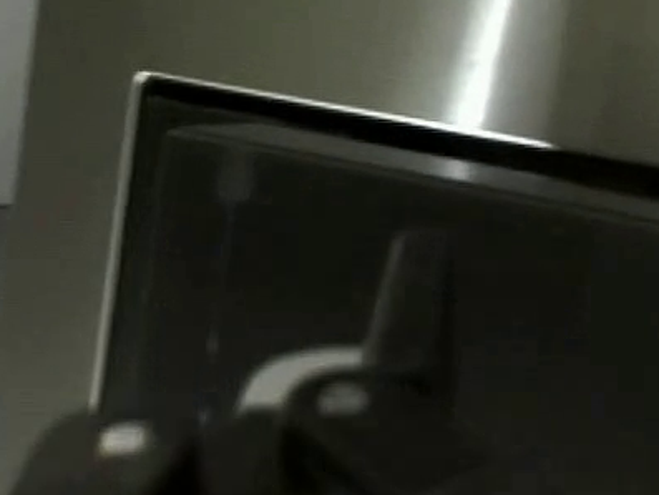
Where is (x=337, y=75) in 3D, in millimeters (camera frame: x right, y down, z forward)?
(3, -53, 376)

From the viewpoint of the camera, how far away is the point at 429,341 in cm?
13.0

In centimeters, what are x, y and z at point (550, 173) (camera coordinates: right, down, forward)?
(5.9, -2.0, 32.5)

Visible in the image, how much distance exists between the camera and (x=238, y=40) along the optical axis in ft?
1.34

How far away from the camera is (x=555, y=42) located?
0.32 metres

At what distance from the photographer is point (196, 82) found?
423mm

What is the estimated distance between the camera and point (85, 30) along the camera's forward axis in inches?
18.39

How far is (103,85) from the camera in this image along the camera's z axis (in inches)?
18.09

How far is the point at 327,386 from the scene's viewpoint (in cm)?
11.9

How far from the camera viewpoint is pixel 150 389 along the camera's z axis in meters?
0.43

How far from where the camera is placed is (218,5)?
0.41 meters
